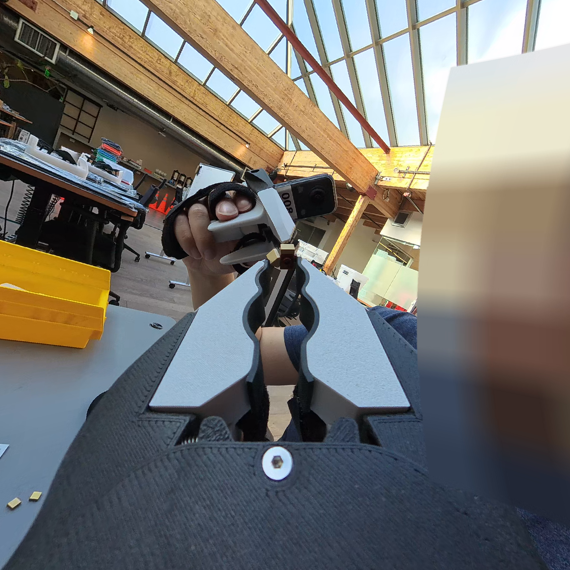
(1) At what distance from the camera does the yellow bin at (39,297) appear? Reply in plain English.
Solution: 17.2in or so.
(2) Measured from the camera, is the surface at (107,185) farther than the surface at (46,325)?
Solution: yes
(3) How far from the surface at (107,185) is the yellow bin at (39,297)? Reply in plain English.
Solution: Roughly 75.1in.
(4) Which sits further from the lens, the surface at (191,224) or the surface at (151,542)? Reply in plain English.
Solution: I think the surface at (191,224).
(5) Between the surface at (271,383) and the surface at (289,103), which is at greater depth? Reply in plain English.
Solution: I think the surface at (289,103).
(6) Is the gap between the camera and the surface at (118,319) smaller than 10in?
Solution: no
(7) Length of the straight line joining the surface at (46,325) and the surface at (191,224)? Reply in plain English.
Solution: That's roughly 17.2in.
